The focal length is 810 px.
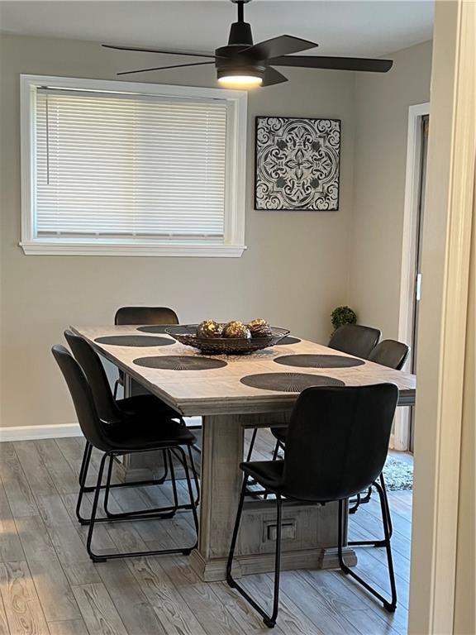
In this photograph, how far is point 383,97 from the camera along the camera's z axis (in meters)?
5.54

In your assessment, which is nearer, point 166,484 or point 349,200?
point 166,484

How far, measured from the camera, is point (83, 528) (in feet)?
12.3

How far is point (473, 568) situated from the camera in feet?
6.14

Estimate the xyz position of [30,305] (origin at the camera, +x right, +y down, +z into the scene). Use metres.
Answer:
(-1.36, -0.08, 5.28)

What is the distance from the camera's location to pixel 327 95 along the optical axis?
19.2 ft

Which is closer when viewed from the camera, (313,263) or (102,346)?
(102,346)

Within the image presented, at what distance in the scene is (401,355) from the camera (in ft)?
12.7

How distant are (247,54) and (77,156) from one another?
2170 millimetres

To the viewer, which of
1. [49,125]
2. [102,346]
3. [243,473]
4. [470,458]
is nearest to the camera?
[470,458]

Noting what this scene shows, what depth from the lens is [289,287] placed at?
593 cm

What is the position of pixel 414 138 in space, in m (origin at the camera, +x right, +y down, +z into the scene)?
(1.13, -1.15, 5.19)

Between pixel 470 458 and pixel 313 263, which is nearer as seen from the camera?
pixel 470 458

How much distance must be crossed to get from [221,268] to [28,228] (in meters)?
1.36

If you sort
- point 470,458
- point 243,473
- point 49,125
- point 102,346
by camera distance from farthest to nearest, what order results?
1. point 49,125
2. point 102,346
3. point 243,473
4. point 470,458

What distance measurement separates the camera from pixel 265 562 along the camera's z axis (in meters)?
3.32

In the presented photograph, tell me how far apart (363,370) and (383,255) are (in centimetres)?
218

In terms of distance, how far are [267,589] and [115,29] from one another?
337 cm

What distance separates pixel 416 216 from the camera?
207 inches

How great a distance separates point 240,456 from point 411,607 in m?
1.35

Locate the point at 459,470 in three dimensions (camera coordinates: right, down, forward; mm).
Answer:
(523, 361, 1901)

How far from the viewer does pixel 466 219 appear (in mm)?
1846

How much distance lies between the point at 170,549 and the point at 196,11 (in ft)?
9.30
